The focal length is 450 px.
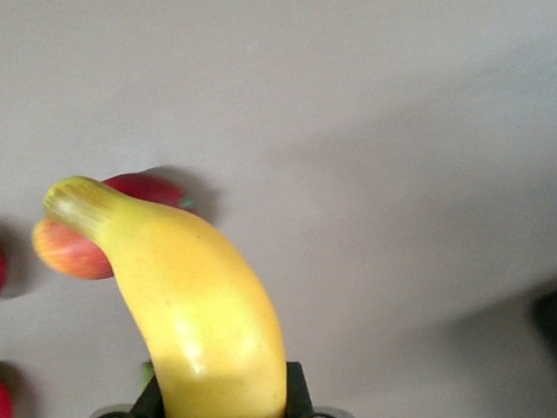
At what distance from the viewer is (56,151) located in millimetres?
347

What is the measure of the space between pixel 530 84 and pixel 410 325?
0.181 metres

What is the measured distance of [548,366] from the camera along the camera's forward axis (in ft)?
1.076

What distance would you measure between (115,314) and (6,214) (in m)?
0.122

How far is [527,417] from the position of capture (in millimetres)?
336

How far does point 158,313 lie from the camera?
0.384 feet

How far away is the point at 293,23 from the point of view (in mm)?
312

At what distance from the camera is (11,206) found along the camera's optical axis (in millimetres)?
360

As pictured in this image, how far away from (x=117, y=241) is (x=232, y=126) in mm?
213

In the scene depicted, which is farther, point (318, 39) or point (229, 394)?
point (318, 39)

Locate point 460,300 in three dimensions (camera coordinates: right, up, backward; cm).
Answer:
(13.1, -6.6, -32.8)

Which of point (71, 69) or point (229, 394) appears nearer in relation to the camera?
point (229, 394)

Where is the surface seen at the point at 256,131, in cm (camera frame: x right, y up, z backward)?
(-1.6, 5.5, -32.7)

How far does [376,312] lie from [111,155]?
23.3 cm

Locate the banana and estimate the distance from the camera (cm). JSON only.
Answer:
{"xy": [196, 331], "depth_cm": 11.4}

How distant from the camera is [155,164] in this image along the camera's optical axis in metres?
0.339

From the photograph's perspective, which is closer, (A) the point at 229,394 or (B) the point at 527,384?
(A) the point at 229,394

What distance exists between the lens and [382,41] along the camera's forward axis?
30.8cm
